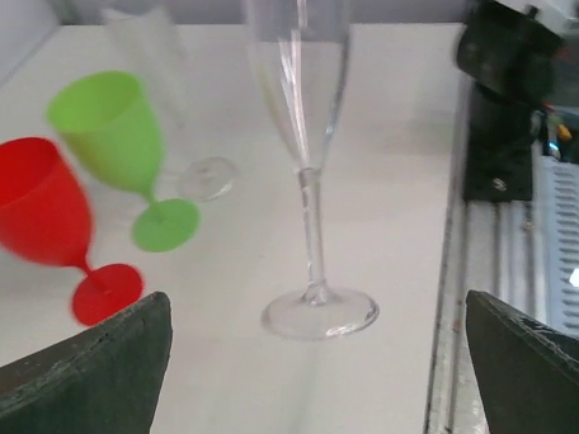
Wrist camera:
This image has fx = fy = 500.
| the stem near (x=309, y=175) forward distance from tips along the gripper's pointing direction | 110 mm |
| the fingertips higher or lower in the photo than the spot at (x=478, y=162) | lower |
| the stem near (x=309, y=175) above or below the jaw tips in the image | above |
